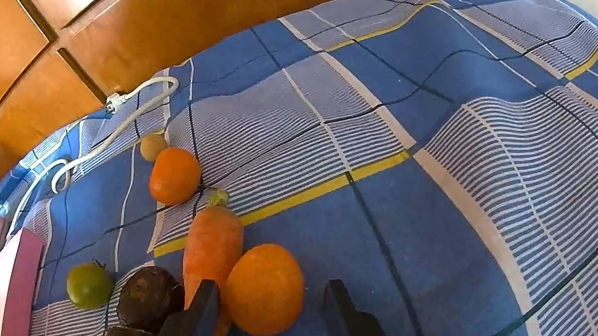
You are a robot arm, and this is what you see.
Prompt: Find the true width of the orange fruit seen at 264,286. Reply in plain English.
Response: 3.3cm or so.

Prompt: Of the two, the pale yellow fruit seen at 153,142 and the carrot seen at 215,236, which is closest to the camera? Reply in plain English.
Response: The carrot, I think.

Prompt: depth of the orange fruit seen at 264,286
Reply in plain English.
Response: That's 10.9cm.

